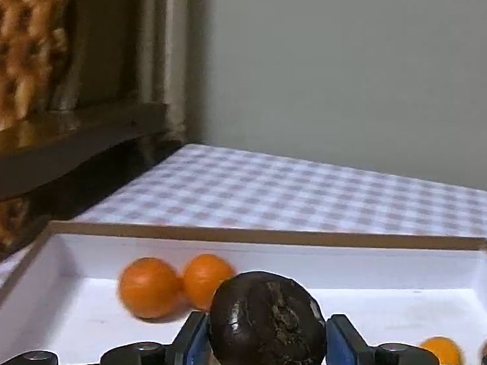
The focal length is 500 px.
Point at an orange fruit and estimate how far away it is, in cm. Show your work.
Pixel: (150, 285)
Endpoints: (127, 266), (172, 310)
Span in pixels = sqrt((172 - 127)**2 + (310 - 266)**2) = 63 px
Physical span ~ 3.9 cm
Distance = focal length * physical span / span in pixels = 500 * 3.9 / 63 = 31.0 cm
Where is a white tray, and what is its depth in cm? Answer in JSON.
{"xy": [400, 288], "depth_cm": 34.0}
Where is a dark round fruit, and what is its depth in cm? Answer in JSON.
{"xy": [267, 327], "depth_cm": 13.6}
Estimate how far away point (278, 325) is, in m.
0.138
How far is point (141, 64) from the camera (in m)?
0.664
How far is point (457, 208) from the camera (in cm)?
52.3
